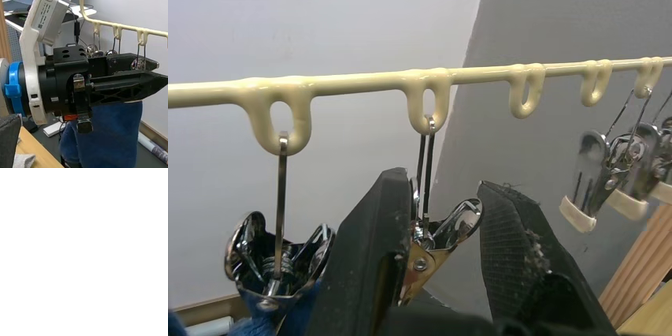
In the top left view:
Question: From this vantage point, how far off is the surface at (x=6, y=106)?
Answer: Approx. 21.7 centimetres

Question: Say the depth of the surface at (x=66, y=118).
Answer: Approx. 23.8 centimetres

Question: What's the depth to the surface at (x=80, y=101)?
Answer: Approx. 21.3 centimetres

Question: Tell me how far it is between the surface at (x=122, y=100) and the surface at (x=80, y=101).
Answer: Approx. 3.7 centimetres

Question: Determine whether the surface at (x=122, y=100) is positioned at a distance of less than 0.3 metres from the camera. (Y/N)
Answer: Y

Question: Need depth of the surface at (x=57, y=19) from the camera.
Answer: Approx. 20.5 centimetres

